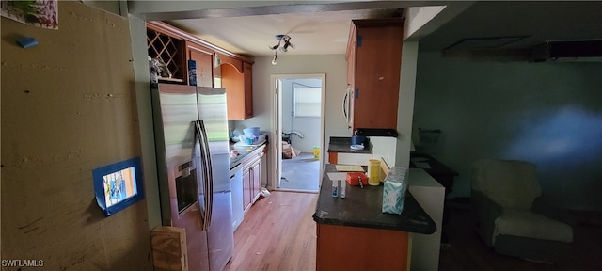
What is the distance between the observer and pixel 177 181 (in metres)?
1.54

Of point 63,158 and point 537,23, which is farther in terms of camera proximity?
point 537,23

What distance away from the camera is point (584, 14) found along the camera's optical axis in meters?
1.64

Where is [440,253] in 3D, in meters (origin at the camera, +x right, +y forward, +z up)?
(1.40, 2.43, -1.18)

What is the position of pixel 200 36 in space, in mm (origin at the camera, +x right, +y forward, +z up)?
(-1061, 2570, 1051)

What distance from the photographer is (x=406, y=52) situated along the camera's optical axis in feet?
5.48

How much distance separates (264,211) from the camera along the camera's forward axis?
3322 millimetres

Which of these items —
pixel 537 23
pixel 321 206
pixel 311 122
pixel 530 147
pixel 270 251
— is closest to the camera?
pixel 321 206

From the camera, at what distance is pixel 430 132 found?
326 cm

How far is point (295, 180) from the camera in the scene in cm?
455

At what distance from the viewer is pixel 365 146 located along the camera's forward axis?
124 inches

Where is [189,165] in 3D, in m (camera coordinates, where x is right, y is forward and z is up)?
(-0.77, 1.67, -0.20)

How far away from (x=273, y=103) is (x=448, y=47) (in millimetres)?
2438

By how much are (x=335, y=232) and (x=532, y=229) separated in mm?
2046

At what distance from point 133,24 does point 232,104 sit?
236 centimetres

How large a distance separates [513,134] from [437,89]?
1169mm

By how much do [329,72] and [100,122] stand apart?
3022 millimetres

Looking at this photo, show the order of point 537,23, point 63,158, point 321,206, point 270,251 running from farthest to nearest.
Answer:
1. point 270,251
2. point 537,23
3. point 321,206
4. point 63,158

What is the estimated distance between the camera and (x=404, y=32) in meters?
1.62

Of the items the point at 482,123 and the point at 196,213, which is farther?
the point at 482,123

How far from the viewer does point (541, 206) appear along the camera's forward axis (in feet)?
8.02

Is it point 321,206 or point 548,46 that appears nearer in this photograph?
point 321,206

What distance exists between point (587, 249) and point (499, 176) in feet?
3.69
